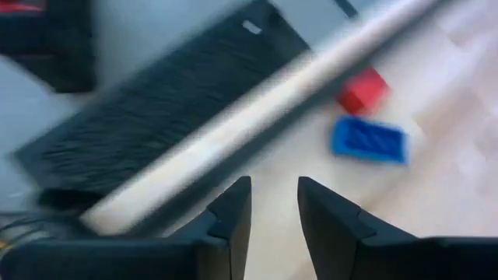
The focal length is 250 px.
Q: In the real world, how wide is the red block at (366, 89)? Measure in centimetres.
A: 3.6 cm
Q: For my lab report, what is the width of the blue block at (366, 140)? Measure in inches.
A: 1.3 in
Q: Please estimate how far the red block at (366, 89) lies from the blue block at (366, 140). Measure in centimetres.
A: 5.1 cm
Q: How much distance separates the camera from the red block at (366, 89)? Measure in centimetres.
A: 23.8 cm
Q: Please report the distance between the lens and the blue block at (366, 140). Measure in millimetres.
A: 225 mm
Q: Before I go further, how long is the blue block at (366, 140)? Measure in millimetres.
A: 69 mm
